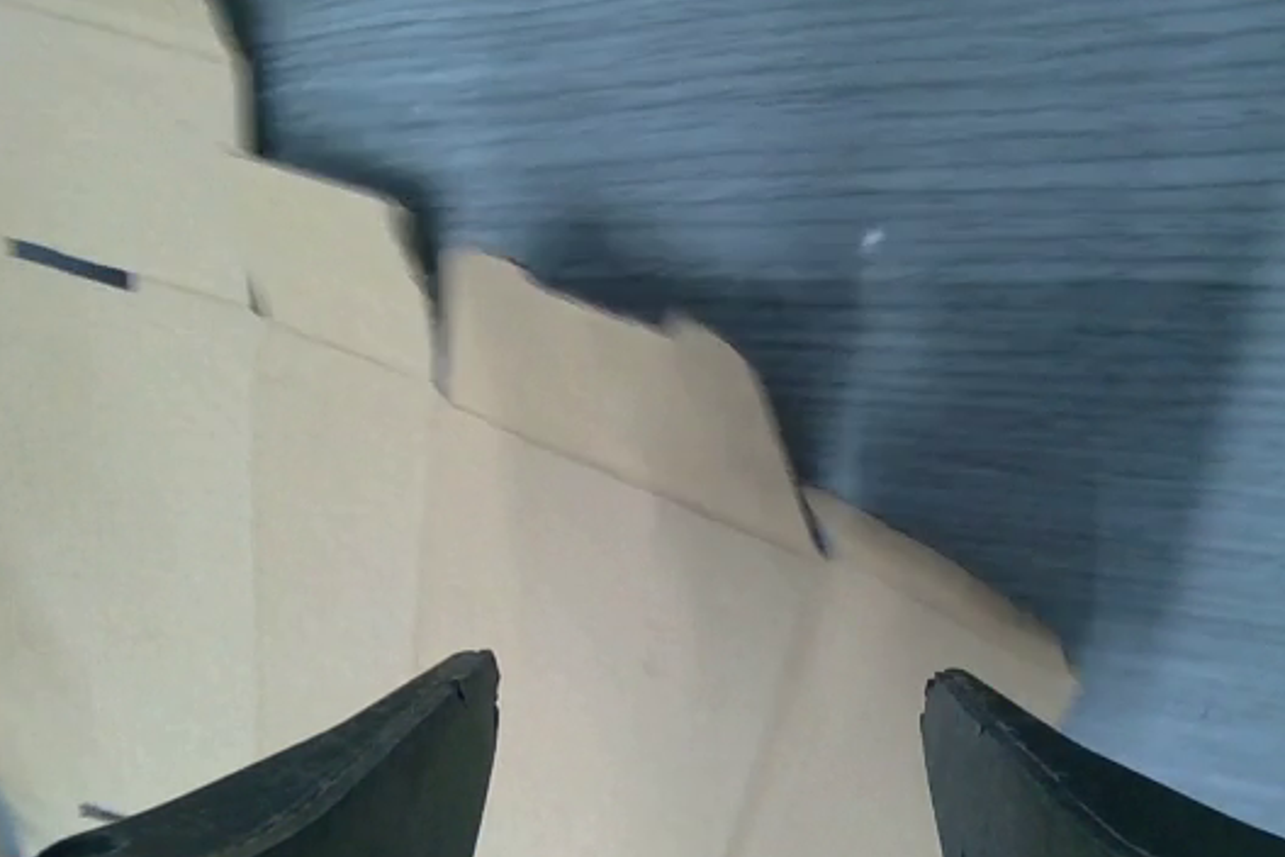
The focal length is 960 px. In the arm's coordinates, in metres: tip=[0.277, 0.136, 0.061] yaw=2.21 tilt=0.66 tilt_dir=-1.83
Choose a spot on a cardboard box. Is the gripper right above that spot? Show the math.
Cardboard box: at (225, 507)
Spot straight below the gripper: (803, 590)
Error right in the picture ≈ -0.157 m
Error up in the picture ≈ -0.005 m, ignoring height (the point only appears above the landing spot because of the viewpoint)
Picture right, in the arm's axes = (cos(yaw), sin(yaw)) = (cos(2.21), sin(2.21)) = (-0.597, 0.803)
Picture up, in the arm's axes = (-sin(yaw), cos(yaw)) = (-0.803, -0.597)
Move = error right × picture right + error up × picture up = -0.157 × (-0.597, 0.803) + (-0.005) × (-0.803, -0.597) = (0.098, -0.123) m
New position = tip + move = (0.277, 0.136) + (0.098, -0.123) = (0.375, 0.013) m
Distance to move = √(0.098² + (-0.123)²) = 0.157 m
Lined up (within 0.02 m)? 0.157 ≥ 0.02, so no
